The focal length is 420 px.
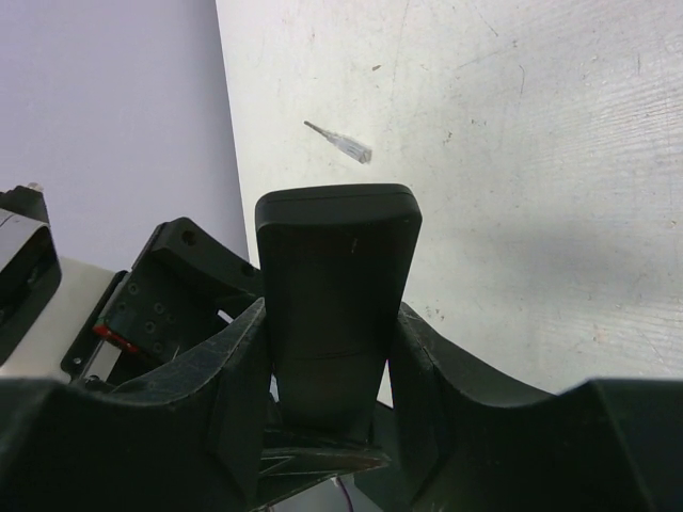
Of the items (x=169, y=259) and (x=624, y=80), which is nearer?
(x=169, y=259)

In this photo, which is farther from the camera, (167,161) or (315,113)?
(167,161)

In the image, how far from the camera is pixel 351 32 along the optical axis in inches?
16.27

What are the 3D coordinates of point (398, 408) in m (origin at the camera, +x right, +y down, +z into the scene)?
(0.018, 0.046, 0.127)

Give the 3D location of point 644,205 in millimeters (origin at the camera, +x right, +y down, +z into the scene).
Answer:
(166, -27, 226)

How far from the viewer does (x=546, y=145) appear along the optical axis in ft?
0.873

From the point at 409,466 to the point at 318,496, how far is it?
2.033 ft

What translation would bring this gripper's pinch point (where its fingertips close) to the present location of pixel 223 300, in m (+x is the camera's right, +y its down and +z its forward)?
(-0.054, 0.004, 0.057)

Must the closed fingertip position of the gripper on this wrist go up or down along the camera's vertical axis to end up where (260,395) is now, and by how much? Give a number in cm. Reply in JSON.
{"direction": "down", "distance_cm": 2.1}

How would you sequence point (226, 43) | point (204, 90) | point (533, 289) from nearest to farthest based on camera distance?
point (533, 289) < point (226, 43) < point (204, 90)

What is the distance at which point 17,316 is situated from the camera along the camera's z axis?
155 mm

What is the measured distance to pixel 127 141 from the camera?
68.8 centimetres

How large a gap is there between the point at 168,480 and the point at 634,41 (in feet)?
0.919

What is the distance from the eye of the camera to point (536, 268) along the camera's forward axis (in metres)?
0.285

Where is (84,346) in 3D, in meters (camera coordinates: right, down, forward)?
(-0.104, 0.038, 0.171)

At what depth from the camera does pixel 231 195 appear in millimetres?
785

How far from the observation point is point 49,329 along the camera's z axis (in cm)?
16.9

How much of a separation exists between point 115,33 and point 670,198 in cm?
77.3

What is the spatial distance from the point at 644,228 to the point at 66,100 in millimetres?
751

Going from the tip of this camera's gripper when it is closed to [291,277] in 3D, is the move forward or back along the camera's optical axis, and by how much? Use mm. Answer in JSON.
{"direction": "back", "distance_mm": 50}

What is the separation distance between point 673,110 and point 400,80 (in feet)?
0.691

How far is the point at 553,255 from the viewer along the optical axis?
0.897 ft

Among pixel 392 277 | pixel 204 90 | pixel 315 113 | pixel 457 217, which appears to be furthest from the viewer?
pixel 204 90

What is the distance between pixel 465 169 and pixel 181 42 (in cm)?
62.5

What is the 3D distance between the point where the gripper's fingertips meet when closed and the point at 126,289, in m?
0.093

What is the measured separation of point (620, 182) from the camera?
234 millimetres

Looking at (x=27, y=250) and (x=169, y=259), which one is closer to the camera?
(x=27, y=250)
